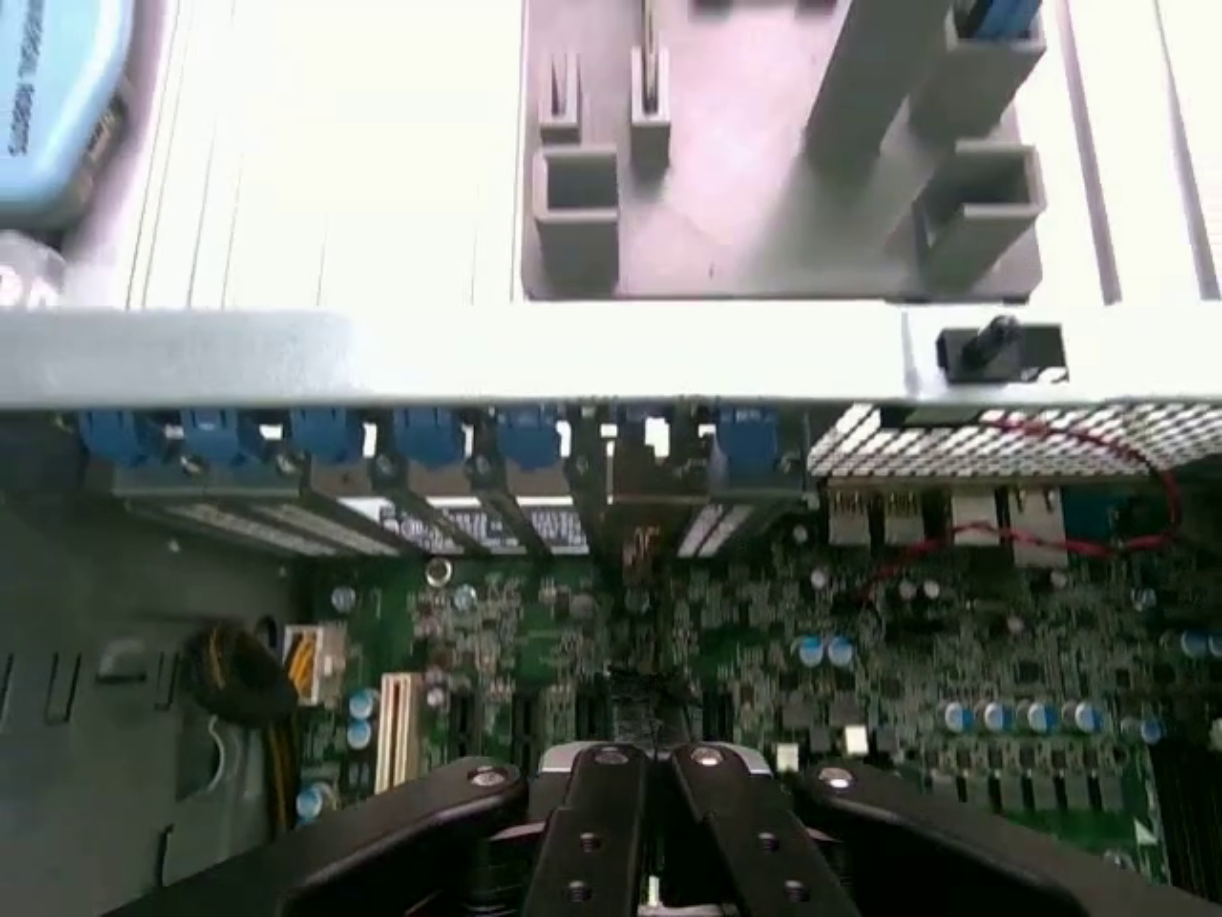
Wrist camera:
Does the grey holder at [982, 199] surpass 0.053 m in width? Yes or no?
no
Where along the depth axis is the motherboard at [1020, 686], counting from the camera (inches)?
It's about 9.7 in away.
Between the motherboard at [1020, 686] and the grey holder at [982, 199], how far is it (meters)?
0.177 m
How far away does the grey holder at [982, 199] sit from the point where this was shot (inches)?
I'd say 11.1 in.
